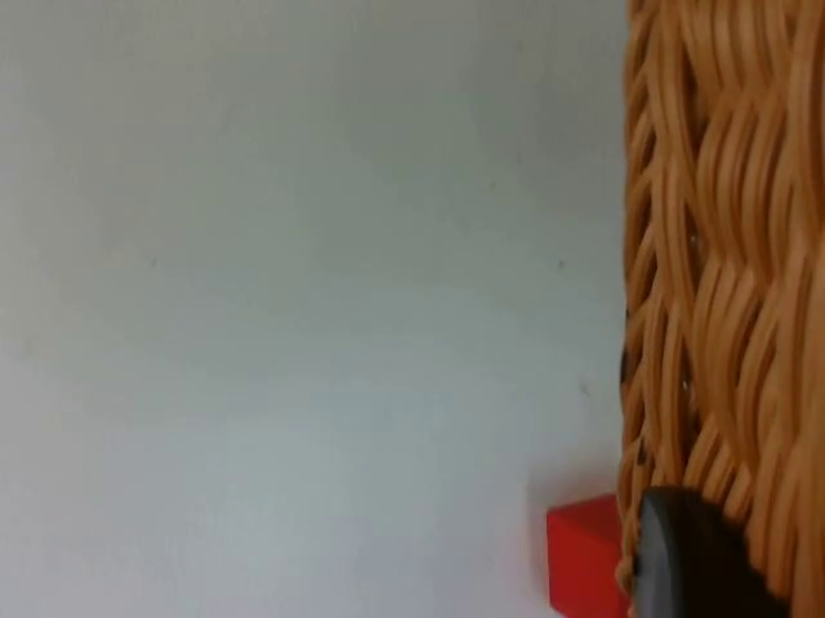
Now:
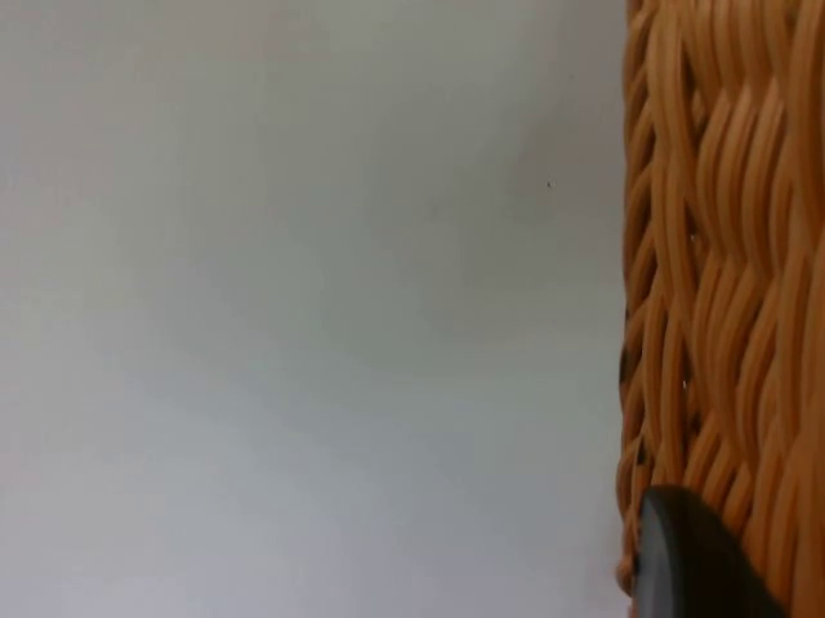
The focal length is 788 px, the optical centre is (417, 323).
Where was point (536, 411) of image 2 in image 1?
[250, 458]
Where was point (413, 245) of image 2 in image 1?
[24, 373]
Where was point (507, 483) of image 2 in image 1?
[246, 535]
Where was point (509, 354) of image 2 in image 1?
[192, 422]
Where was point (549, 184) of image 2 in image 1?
[159, 244]
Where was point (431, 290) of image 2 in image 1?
[67, 405]
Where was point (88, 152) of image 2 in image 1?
out of view
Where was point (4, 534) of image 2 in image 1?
out of view
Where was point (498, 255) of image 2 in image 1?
[131, 338]
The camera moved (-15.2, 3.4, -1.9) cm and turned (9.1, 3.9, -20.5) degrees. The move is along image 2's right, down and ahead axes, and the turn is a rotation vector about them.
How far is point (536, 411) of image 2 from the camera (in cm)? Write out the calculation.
Same point in image 1: (250, 458)
Lens distortion: small
Without the rotation = (250, 458) rotated by (-9.1, -3.9, 20.5) degrees = (125, 511)
Disparity in x = 125 - 536 = -411 px
Pixels from centre = 125 - 417 = -292 px
Depth = (focal length × move right - pixels from centre × move ahead) / disparity = (788 × (-15.2) - (-292) × (-1.9)) / (-411) = (-11977.6 - 554.8) / (-411) = -12532.4 / (-411) = 30.5 cm
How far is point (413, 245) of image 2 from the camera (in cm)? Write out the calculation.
Same point in image 1: (24, 373)
Lens distortion: small
Without the rotation = (24, 373) rotated by (-9.1, -3.9, 20.5) degrees = (-63, 344)
Disparity in x = -63 - 413 = -476 px
Pixels from centre = -63 - 417 = -480 px
Depth = (focal length × move right - pixels from centre × move ahead) / disparity = (788 × (-15.2) - (-480) × (-1.9)) / (-476) = (-11977.6 - 912) / (-476) = -12889.6 / (-476) = 27.1 cm
